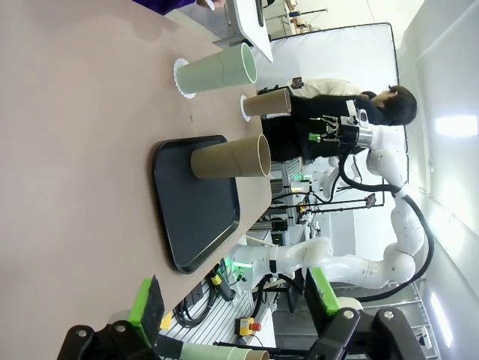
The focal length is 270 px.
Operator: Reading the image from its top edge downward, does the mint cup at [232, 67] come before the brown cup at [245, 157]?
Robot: yes
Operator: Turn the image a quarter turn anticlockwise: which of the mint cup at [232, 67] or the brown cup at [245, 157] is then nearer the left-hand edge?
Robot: the mint cup
